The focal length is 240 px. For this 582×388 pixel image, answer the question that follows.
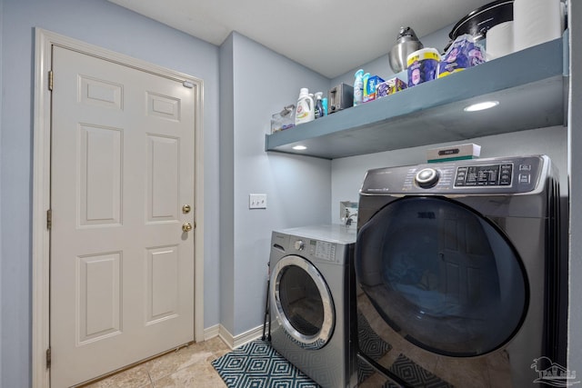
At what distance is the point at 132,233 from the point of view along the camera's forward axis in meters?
1.59

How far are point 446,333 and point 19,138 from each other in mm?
2210

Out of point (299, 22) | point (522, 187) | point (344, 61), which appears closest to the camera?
point (522, 187)

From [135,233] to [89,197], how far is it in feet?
1.11

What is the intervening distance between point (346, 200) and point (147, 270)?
5.63 feet

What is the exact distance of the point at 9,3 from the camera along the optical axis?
1260 millimetres

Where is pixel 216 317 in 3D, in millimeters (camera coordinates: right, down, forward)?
(-609, 1017, 1957)

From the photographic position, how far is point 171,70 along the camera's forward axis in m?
1.75

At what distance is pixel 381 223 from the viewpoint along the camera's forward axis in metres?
1.04

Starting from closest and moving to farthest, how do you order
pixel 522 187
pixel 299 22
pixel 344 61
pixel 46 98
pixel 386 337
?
1. pixel 522 187
2. pixel 386 337
3. pixel 46 98
4. pixel 299 22
5. pixel 344 61

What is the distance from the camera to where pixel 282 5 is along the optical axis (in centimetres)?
155

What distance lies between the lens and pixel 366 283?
3.60 ft

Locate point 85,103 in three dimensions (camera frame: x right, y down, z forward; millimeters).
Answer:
(-1246, -550, 1440)

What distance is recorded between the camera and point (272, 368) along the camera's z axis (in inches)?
60.7

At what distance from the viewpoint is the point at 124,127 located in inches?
61.6

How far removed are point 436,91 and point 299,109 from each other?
94 centimetres

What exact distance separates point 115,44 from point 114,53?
0.08 m

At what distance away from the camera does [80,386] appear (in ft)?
4.64

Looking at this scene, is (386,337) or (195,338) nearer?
(386,337)

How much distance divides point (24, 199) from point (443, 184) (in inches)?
80.3

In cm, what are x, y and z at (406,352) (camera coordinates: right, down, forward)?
(47, 65, 98)

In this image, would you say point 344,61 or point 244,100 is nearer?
point 244,100

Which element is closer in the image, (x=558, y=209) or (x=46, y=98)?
(x=558, y=209)
